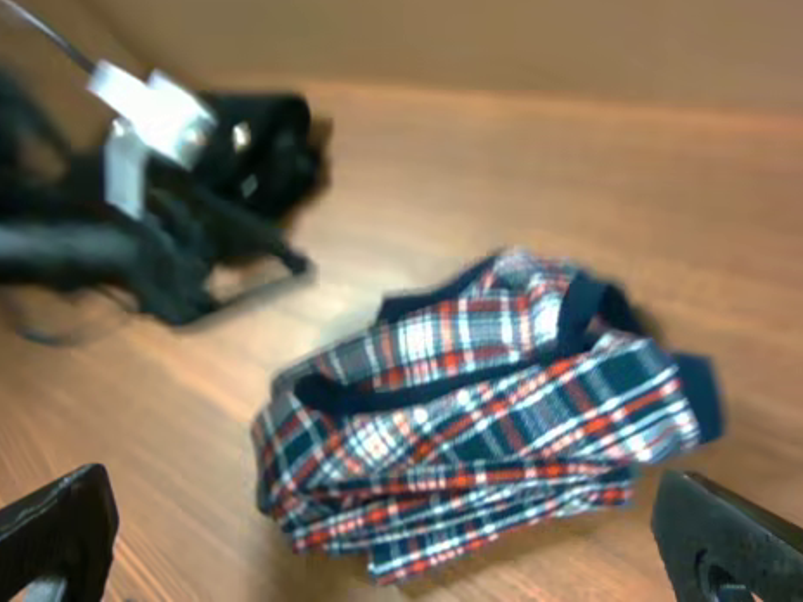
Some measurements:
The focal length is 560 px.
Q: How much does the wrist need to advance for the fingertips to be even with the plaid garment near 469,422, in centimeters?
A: About 17.4 centimeters.
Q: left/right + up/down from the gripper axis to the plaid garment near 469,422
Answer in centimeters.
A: 3.8 centimeters right / 12.0 centimeters down.
